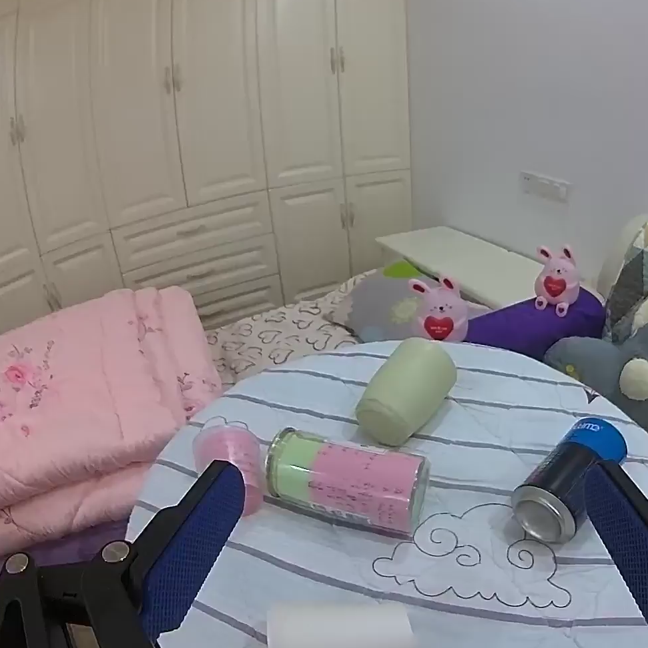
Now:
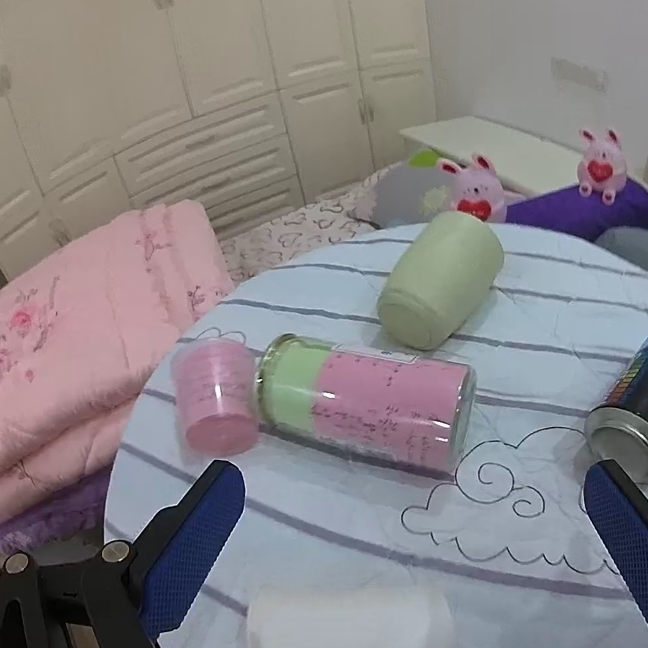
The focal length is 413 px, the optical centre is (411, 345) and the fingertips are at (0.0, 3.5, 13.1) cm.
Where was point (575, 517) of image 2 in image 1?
[505, 567]
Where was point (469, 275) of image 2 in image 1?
[429, 389]
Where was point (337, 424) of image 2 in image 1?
[328, 494]
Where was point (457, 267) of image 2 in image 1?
[420, 383]
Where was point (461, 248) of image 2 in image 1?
[424, 368]
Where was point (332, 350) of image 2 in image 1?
[324, 442]
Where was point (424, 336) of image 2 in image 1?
[393, 435]
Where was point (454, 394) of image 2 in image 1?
[412, 477]
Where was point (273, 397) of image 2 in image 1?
[279, 474]
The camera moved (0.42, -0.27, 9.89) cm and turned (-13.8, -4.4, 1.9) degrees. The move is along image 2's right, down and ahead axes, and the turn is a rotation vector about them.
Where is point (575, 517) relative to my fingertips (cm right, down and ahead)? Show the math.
Match in image 1: (505, 567)
Lens distortion: too large to triangulate
Depth by eye ≈ 22.1 cm
Right of the camera ≈ 10.0 cm
Down from the camera ≈ 10.5 cm
From the fingertips = (right, down, depth) − fingertips = (10.0, 10.5, 22.1) − (0.0, 3.5, 13.1) = (10.0, 7.0, 9.0) cm
Between the fingers? no
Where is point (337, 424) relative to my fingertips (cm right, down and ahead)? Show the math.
Match in image 1: (328, 494)
Lens distortion: too large to triangulate
Depth by eye ≈ 23.9 cm
Right of the camera ≈ -4.4 cm
Down from the camera ≈ 4.7 cm
From the fingertips = (right, down, depth) − fingertips = (-4.4, 4.7, 23.9) − (0.0, 3.5, 13.1) = (-4.4, 1.2, 10.8) cm
Between the fingers? no
